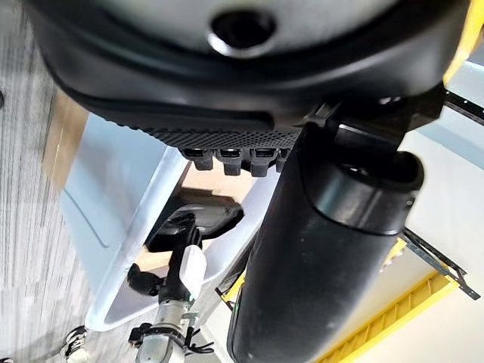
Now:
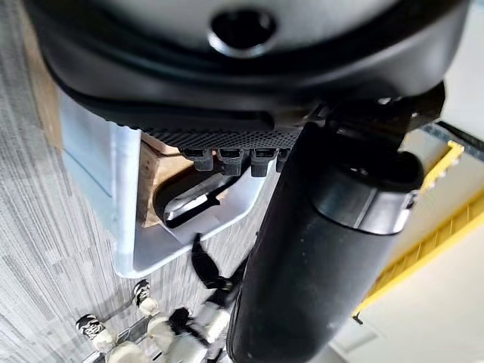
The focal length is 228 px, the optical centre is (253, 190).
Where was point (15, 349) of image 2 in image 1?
out of view
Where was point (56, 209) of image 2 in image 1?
[21, 237]
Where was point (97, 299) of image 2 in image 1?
[23, 341]
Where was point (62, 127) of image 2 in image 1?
[69, 171]
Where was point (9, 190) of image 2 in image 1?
out of view
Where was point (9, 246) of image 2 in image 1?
out of view
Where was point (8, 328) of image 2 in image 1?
out of view
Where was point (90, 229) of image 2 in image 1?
[46, 262]
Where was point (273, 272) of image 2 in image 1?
on the gripper
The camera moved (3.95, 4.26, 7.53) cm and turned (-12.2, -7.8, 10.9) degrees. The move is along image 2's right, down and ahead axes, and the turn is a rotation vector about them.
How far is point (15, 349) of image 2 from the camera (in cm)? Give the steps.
Same point in image 1: out of view, so can't triangulate
Depth by eye ≈ 86.3 cm
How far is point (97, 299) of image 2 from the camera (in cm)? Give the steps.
Same point in image 1: (23, 341)
Lens distortion: too large to triangulate
Depth by eye ≈ 108.5 cm
